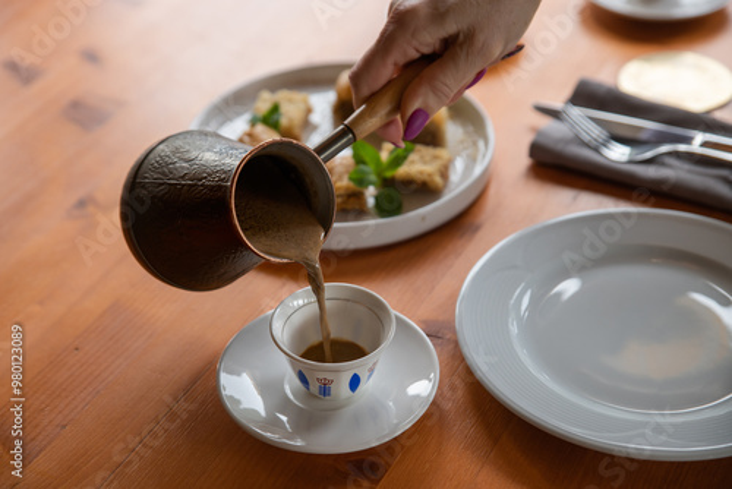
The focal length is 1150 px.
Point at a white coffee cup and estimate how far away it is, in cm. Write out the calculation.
Position in the image: (344, 325)
Edge pixels: (273, 338), (393, 336)
Size in pixels = √((393 - 273)² + (338 - 336)²) = 120 px
Actual size ≈ 6.3 cm
Distance = focal length × actual size / size in pixels = 1150 × 6.3 / 120 = 60.4 cm
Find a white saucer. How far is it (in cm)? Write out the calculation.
Position in the image: (314, 416)
Edge pixels: (220, 393), (434, 393)
Size in pixels = 434 - 220 = 214 px
Actual size ≈ 10.9 cm
Distance = focal length × actual size / size in pixels = 1150 × 10.9 / 214 = 58.6 cm
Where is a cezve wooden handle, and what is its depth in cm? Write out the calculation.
Position in the image: (384, 103)
Edge pixels: (353, 133), (425, 59)
Size in pixels = √((425 - 353)² + (133 - 59)²) = 103 px
Actual size ≈ 5.8 cm
Distance = focal length × actual size / size in pixels = 1150 × 5.8 / 103 = 64.8 cm
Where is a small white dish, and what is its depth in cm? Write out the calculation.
Position in the image: (319, 128)
Edge pixels: (217, 98), (477, 195)
Size in pixels = √((477 - 217)² + (195 - 98)²) = 278 px
Actual size ≈ 19.0 cm
Distance = focal length × actual size / size in pixels = 1150 × 19.0 / 278 = 78.6 cm
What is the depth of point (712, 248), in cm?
67.6
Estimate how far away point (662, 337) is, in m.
0.63
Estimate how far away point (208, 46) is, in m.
0.94
